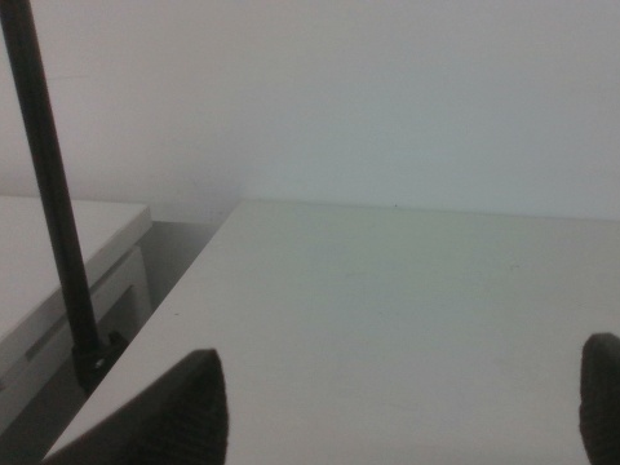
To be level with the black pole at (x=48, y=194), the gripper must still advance 31.5 centimetres.
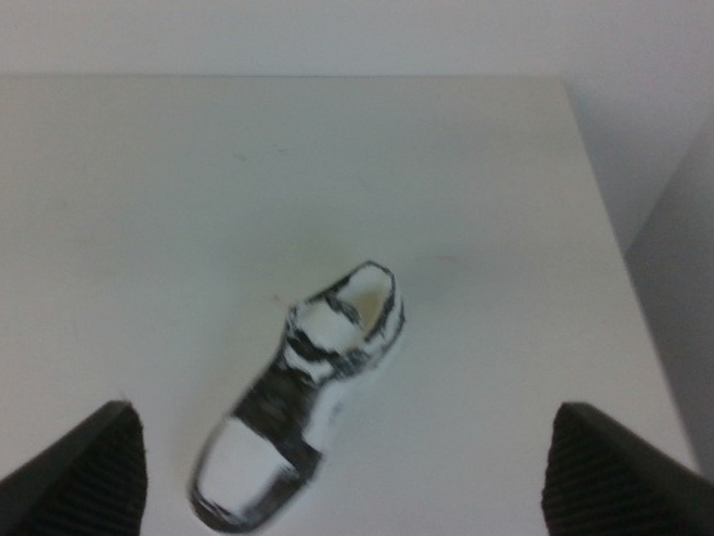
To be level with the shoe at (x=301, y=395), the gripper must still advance 19.6 centimetres.
